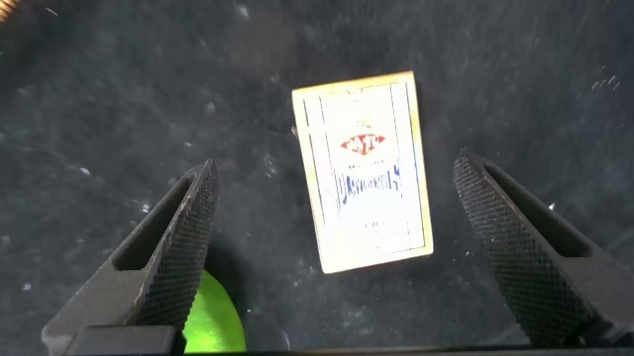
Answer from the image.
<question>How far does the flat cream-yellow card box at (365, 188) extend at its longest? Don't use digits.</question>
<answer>ten centimetres</answer>
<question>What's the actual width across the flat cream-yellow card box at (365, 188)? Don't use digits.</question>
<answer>six centimetres</answer>
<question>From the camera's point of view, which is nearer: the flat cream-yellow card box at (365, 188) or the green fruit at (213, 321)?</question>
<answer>the green fruit</answer>
